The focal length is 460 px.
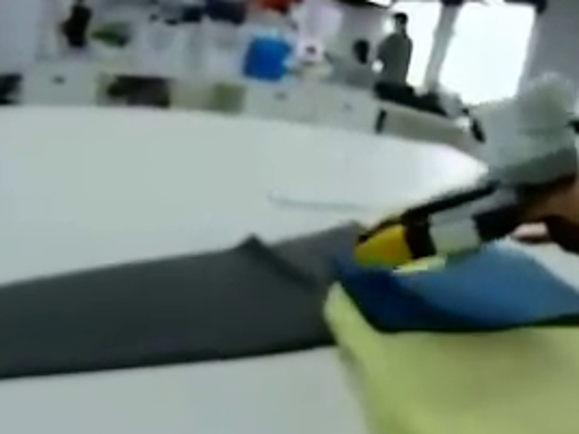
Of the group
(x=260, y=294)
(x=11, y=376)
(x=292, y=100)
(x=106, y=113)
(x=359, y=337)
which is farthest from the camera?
(x=292, y=100)

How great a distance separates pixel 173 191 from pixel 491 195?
0.354 metres

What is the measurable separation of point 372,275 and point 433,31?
643.2cm

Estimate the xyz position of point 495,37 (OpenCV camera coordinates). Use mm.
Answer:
(2487, -2363, 5079)

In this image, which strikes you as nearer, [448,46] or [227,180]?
[227,180]

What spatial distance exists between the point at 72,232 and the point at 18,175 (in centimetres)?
20.4

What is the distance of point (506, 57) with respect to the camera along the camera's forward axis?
4904 millimetres

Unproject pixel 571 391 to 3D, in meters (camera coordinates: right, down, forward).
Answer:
(0.204, 0.121, 0.270)

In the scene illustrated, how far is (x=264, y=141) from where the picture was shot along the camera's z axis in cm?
87.0

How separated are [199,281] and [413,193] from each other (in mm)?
466

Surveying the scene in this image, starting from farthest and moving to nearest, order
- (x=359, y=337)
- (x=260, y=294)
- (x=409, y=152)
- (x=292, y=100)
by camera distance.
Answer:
1. (x=292, y=100)
2. (x=409, y=152)
3. (x=260, y=294)
4. (x=359, y=337)

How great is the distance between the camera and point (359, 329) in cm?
29.9

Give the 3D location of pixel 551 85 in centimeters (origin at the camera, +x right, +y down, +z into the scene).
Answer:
(17.3, -9.7, 26.8)

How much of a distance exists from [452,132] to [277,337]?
289.7 cm

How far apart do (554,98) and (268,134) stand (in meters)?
0.715

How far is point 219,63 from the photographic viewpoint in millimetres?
2422

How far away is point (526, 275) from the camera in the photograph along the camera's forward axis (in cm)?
45.4

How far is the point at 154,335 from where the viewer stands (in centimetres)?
26.7

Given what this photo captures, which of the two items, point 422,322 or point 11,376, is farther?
point 422,322

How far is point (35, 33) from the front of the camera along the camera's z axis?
1903 millimetres

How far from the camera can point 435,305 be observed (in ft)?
1.155

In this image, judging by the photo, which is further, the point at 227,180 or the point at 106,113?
the point at 106,113

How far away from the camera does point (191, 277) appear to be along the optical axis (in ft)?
1.126
